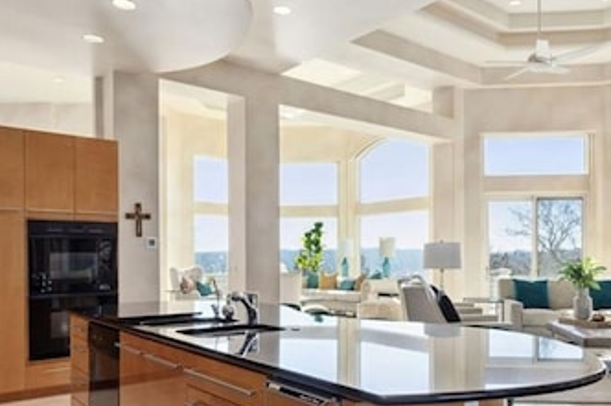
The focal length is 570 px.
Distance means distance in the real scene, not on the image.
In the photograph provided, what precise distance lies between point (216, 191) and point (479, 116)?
546cm

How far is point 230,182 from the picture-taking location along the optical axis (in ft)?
22.6

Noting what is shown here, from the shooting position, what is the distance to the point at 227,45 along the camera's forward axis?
484 cm

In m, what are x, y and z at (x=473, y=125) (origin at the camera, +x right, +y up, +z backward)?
(2.69, 1.20, -9.04)

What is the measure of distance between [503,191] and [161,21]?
6293 mm

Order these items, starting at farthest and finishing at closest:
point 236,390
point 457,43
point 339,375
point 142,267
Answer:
point 457,43 > point 142,267 > point 236,390 > point 339,375

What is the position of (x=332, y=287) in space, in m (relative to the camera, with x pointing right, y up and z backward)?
(0.54, -1.65, -10.91)

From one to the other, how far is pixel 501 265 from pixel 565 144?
7.12 ft

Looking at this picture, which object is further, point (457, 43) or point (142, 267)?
point (457, 43)

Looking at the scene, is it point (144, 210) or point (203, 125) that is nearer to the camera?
point (144, 210)

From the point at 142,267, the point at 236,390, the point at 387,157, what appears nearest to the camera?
the point at 236,390

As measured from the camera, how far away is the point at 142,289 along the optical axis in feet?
18.9

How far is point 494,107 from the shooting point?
354 inches

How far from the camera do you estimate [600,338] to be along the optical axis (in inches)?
192

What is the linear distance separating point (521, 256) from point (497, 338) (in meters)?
7.26

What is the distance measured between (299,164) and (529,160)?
496 cm

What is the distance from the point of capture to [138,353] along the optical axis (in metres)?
2.63

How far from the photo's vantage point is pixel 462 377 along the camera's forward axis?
1.45m

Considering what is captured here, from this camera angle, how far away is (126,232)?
568 centimetres

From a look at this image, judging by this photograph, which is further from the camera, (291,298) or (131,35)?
(291,298)

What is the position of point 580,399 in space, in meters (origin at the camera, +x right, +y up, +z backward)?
(2.18, -1.56, -4.21)

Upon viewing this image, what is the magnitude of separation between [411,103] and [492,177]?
2.49m

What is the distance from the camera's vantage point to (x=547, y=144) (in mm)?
8929
